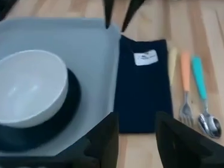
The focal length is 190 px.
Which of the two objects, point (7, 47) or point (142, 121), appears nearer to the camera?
point (142, 121)

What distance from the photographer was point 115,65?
1.407ft

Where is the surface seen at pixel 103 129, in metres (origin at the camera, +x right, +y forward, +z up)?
(-0.004, 0.080, -0.019)

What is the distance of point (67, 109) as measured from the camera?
36.3 centimetres

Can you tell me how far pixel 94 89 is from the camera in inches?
16.15

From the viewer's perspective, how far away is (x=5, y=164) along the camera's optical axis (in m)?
0.035

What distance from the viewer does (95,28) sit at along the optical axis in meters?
0.523

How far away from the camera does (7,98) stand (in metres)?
0.369

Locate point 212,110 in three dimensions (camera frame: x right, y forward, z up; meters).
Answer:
(0.195, 0.361, -0.052)

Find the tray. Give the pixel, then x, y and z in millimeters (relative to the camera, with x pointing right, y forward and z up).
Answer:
[90,43], at (-54, 493, 101)

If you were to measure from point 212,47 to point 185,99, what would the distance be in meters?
0.175

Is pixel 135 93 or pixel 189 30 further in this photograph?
pixel 189 30

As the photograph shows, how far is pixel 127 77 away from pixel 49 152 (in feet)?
0.680

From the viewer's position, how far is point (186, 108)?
0.366 metres

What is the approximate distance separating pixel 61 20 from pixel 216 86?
41.4cm

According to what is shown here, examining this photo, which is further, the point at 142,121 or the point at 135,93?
the point at 135,93

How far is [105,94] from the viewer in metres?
0.395

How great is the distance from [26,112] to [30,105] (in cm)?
1.6
